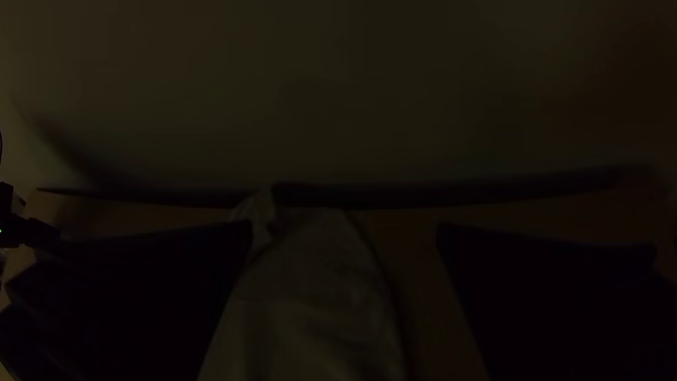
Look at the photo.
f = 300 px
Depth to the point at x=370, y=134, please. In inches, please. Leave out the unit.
9.5

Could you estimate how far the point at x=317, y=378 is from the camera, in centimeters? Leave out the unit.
20.0

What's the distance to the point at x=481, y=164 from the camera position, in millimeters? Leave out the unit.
263

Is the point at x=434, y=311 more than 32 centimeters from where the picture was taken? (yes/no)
no

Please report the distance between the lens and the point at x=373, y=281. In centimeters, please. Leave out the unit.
23.7

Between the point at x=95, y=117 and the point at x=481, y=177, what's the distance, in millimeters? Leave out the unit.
423

